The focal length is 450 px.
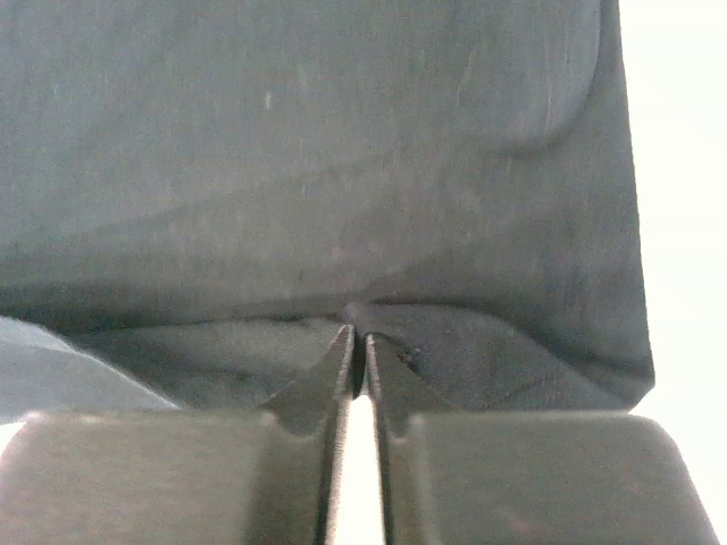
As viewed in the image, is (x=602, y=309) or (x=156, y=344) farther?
(x=156, y=344)

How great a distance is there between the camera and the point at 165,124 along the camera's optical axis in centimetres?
18.3

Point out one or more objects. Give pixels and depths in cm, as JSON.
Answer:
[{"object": "cloth", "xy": [341, 172], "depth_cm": 16.9}]

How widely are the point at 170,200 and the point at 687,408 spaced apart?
23.0 cm

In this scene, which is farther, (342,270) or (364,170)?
(342,270)

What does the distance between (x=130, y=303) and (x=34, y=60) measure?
120mm

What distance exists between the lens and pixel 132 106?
0.604ft

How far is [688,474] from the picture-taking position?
0.103ft

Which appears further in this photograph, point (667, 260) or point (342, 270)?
point (342, 270)

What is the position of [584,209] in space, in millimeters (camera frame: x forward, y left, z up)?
(147, -73, 23)

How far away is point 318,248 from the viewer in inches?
7.40

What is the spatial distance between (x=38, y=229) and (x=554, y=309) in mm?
260

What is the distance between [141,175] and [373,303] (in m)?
0.119

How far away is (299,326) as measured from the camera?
208mm

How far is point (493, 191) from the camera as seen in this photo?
0.153m

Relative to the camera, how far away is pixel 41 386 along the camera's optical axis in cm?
24.5

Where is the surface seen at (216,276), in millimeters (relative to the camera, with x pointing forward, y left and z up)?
(214, 71, 1)

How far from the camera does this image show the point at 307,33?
149 mm
